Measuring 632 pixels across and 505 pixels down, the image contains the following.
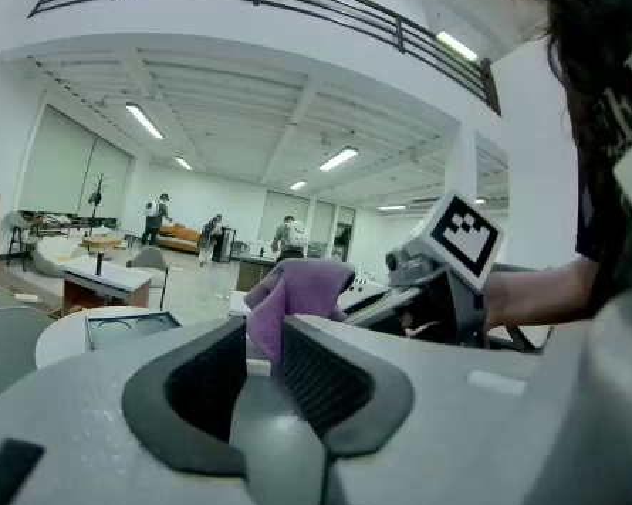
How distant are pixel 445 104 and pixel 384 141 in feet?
4.424

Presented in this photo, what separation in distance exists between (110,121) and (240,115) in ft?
10.517

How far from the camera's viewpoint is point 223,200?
4734 mm

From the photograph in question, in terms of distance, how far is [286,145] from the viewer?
315.8 centimetres

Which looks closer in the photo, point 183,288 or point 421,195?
point 183,288

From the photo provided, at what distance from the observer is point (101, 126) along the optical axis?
2.451m

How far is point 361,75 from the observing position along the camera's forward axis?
4.536 feet

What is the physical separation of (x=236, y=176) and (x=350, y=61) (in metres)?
4.325

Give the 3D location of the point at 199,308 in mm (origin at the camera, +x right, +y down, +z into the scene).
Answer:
(-1582, 848, 2723)

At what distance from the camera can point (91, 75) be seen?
118.0cm

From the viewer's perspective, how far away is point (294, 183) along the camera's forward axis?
491.6cm

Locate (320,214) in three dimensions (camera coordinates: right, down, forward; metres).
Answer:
(0.116, -0.890, 5.120)

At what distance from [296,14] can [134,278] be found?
248.6 centimetres

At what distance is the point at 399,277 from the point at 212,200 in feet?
17.313

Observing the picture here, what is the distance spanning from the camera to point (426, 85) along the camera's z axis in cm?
158.1

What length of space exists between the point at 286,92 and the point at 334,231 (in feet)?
11.640

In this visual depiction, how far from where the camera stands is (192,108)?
2.321 metres

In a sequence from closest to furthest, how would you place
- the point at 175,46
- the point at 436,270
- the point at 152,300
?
the point at 436,270
the point at 175,46
the point at 152,300

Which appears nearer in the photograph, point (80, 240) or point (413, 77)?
point (413, 77)

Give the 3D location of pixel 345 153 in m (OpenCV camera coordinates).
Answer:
(0.464, -1.363, 2.852)

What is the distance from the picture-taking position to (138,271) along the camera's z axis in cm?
135.3

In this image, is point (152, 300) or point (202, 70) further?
point (152, 300)

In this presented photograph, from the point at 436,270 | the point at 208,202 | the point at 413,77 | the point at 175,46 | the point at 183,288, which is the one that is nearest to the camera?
the point at 436,270
